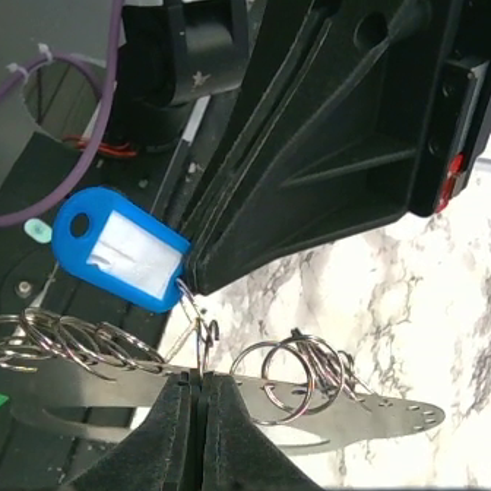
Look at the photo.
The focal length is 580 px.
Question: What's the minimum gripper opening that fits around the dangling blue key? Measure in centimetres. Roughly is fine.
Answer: Best guess: 2 centimeters.

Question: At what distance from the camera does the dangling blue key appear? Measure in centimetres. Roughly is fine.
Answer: I'd estimate 13 centimeters.

